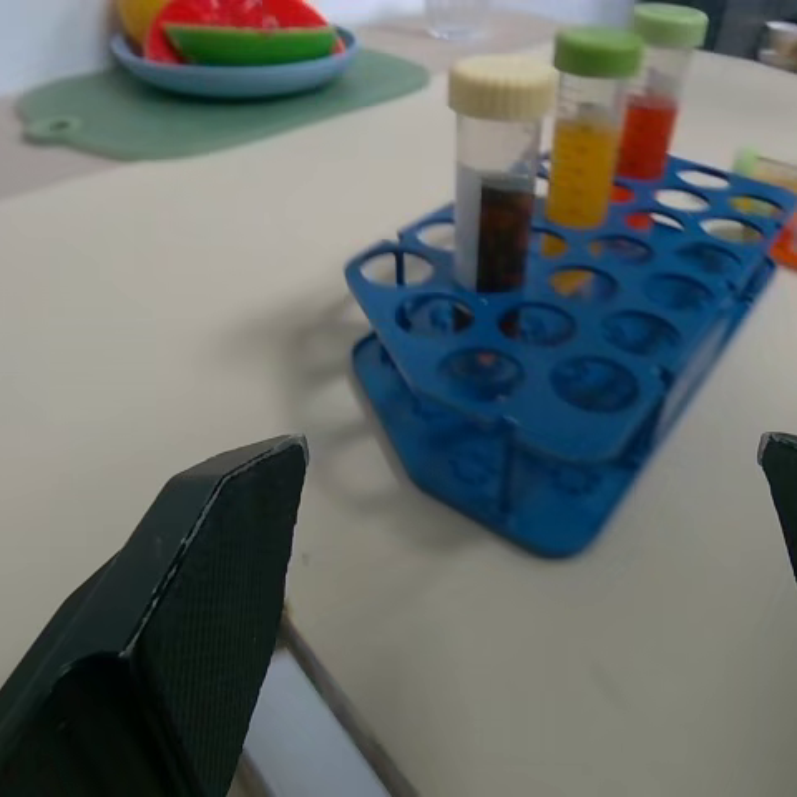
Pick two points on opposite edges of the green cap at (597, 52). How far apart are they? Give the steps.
Physical span ≈ 3.3 cm
Endpoints: (555, 52), (641, 52)
Span in the image = 641 - 555 = 86 px
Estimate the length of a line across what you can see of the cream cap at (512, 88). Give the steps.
Physical span ≈ 3.3 cm
Endpoints: (449, 88), (553, 88)
Span in the image = 553 - 449 = 104 px
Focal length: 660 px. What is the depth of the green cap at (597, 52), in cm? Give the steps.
Distance from the camera = focal length × physical span / span in the image = 660 × 3.3 / 86 = 25.3 cm
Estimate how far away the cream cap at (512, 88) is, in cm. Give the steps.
Distance from the camera = focal length × physical span / span in the image = 660 × 3.3 / 104 = 20.9 cm
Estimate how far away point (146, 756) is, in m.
0.060
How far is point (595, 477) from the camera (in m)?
0.228
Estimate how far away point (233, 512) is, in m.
0.076
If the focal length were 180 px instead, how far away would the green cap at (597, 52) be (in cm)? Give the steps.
Distance from the camera = focal length × physical span / span in the image = 180 × 3.3 / 86 = 6.9 cm
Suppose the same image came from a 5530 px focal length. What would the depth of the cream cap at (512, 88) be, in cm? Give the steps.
Distance from the camera = focal length × physical span / span in the image = 5530 × 3.3 / 104 = 175.5 cm
